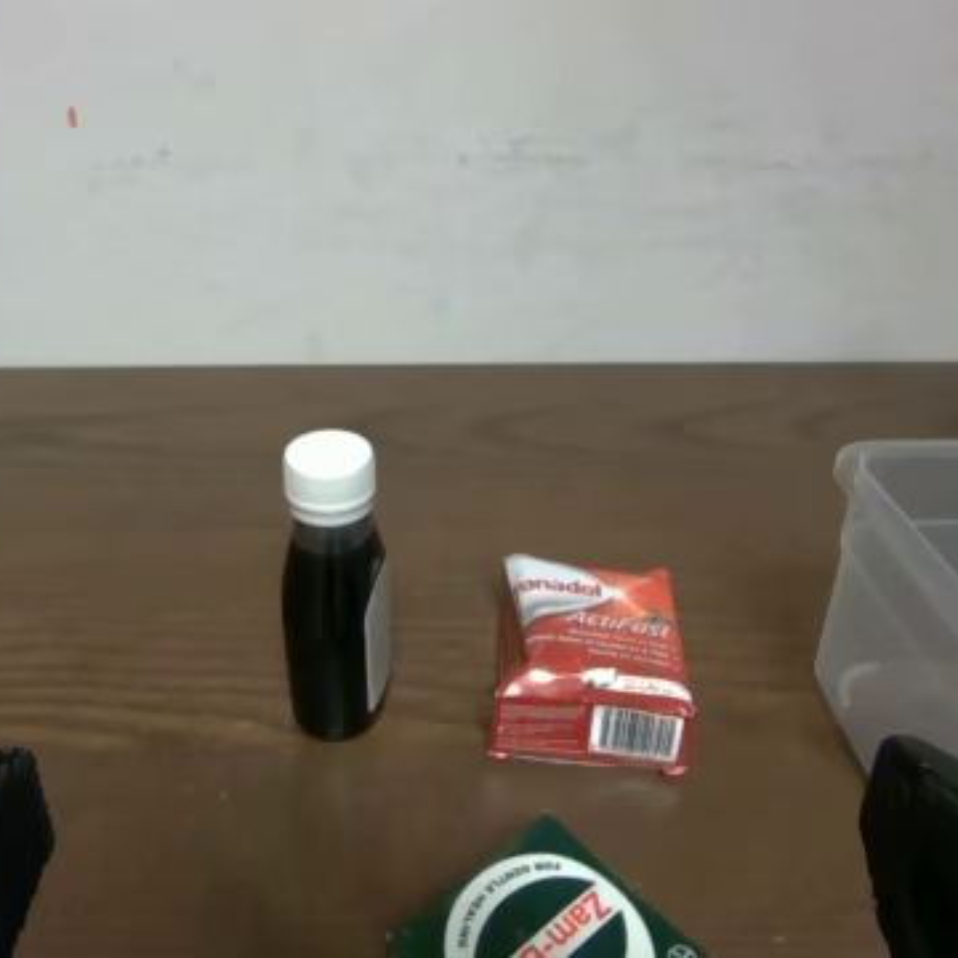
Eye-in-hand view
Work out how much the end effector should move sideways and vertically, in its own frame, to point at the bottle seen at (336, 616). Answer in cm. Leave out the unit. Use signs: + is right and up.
-3.2, -9.7
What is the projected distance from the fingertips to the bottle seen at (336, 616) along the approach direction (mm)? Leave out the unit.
171
